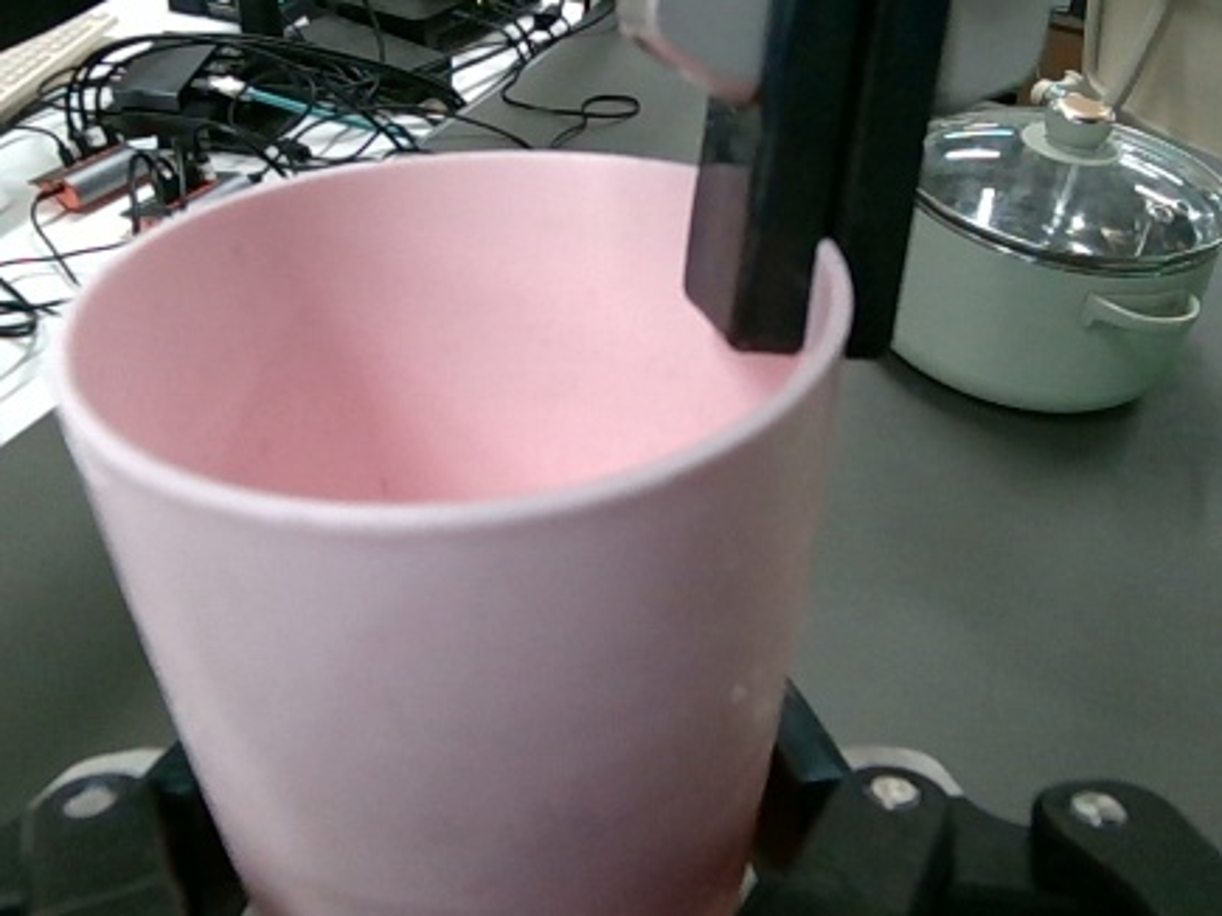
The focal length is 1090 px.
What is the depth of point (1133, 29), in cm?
149.2
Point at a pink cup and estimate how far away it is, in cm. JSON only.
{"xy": [453, 771], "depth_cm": 8.4}
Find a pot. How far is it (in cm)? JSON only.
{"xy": [1071, 229], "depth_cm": 70.6}
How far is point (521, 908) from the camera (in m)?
0.096
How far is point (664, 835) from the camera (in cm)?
9.8
